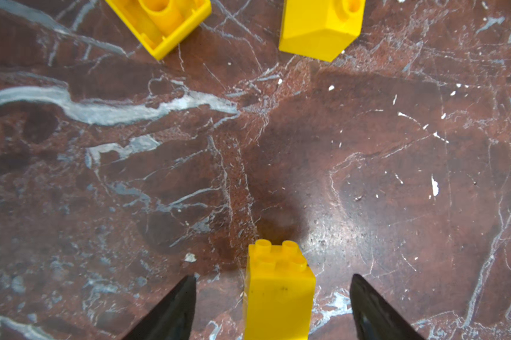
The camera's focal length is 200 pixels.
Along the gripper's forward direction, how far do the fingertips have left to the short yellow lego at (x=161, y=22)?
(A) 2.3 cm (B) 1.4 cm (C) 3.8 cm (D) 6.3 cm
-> C
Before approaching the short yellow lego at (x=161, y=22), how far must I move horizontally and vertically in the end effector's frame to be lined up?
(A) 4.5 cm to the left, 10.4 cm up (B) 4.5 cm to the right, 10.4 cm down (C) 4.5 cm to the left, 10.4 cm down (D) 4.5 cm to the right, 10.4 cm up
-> A
